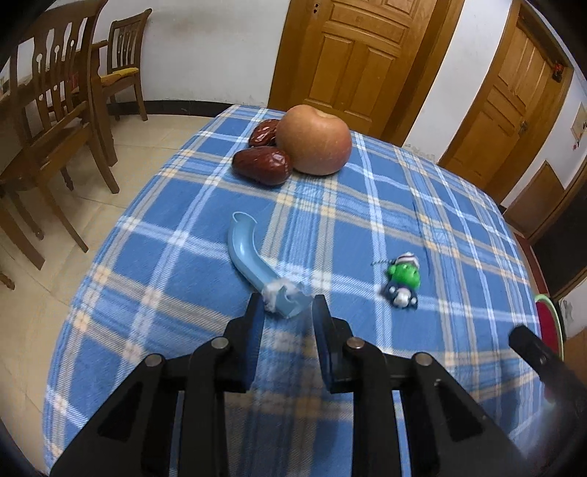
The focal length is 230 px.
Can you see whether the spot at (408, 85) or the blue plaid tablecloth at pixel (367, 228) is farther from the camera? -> the spot at (408, 85)
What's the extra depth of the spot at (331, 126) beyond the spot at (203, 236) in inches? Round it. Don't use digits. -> one inch
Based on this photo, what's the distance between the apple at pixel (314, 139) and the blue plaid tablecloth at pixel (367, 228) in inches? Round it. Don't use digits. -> four inches
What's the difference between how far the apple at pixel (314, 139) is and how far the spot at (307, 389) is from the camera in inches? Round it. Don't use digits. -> three inches
